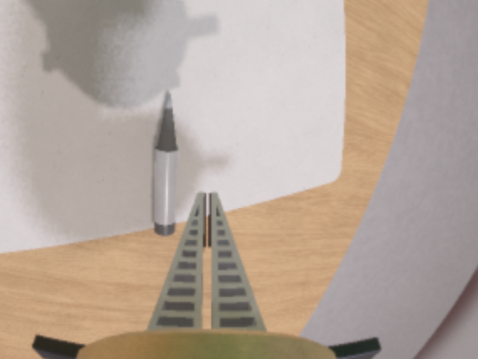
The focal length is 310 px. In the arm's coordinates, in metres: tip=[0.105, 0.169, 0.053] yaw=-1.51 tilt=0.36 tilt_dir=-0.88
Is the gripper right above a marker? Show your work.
Marker: pixel (165, 175)
Where the gripper would land: (176, 146)
Offset right in the picture ≈ -0.012 m
Offset up in the picture ≈ -0.014 m
Picture right, in the arm's axes = (cos(yaw), sin(yaw)) = (cos(-1.51), sin(-1.51)) = (0.061, -0.998)
Picture up, in the arm's axes = (-sin(yaw), cos(yaw)) = (0.998, 0.061)
Move = offset right × picture right + offset up × picture up = -0.012 × (0.061, -0.998) + (-0.014) × (0.998, 0.061) = (-0.015, 0.011) m
Goal = tip + move = (0.105, 0.169) + (-0.015, 0.011) = (0.090, 0.180) m
Distance to move = √((-0.015)² + 0.011²) = 0.019 m
Lined up (within 0.02 m)? 0.019 < 0.02, so yes
